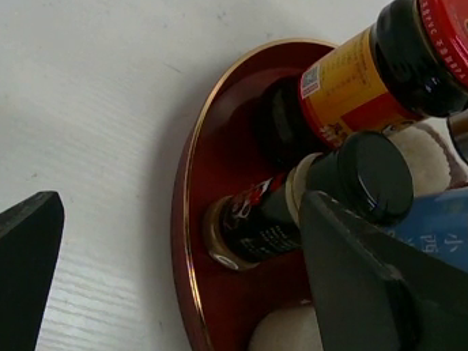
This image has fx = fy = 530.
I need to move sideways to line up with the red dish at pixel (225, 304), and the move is 20mm right.
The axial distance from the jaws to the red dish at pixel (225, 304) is 30mm.
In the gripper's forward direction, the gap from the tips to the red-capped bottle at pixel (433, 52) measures 103mm.
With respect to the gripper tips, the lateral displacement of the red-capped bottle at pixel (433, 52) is 113mm right.
